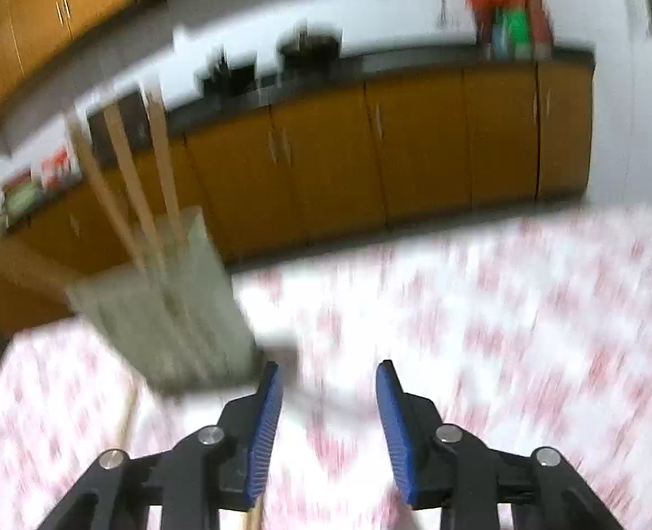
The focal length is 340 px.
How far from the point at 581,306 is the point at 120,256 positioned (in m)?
1.845

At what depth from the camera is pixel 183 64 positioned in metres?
1.524

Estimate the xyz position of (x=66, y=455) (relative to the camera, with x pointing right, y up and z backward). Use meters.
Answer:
(-0.288, -0.202, -0.246)

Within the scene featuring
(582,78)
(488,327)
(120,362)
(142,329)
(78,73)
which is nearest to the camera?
(142,329)

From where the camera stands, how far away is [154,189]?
1362 millimetres

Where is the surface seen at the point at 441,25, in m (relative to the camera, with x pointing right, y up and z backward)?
(0.622, 1.334, -1.448)

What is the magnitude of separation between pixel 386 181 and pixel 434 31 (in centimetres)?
98.8

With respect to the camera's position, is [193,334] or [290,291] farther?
[290,291]

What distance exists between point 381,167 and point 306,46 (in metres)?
0.624

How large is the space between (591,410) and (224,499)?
0.264 metres

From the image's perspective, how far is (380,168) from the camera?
54.33 inches

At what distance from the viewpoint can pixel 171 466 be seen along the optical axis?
0.206 feet

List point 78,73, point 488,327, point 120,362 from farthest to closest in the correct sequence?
point 78,73, point 120,362, point 488,327

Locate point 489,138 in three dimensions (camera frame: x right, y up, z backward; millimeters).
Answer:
(711, 565, -1292)

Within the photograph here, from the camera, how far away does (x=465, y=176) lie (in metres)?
1.398

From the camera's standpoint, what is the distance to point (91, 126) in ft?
5.228

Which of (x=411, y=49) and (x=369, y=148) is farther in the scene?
(x=411, y=49)

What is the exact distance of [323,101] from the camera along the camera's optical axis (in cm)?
121.2

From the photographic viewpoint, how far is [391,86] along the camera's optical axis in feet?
3.875

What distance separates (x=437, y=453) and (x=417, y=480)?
1.1 cm

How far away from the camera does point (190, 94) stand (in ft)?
5.340

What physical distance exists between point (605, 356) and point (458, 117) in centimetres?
128.1

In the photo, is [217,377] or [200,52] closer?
[217,377]
